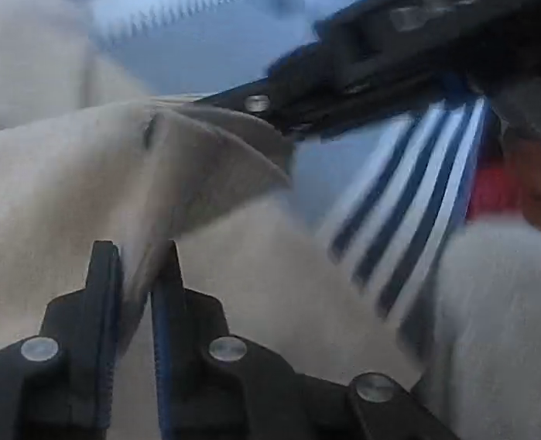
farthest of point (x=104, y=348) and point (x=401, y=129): point (x=401, y=129)
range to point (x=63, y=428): 6 centimetres
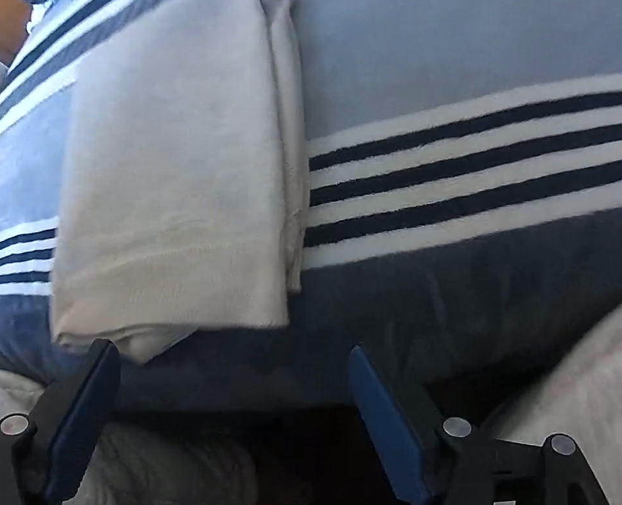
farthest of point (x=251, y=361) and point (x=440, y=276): point (x=251, y=361)
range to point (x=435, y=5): 26 centimetres
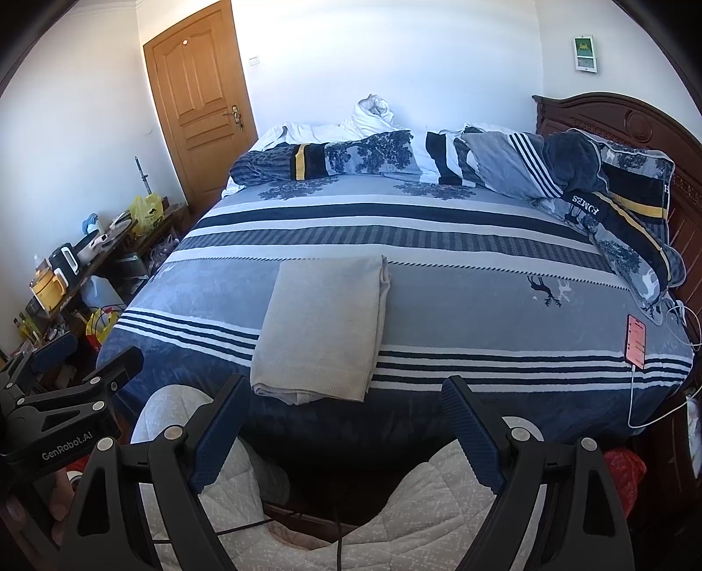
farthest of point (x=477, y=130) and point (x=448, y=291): point (x=477, y=130)
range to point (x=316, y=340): 47 centimetres
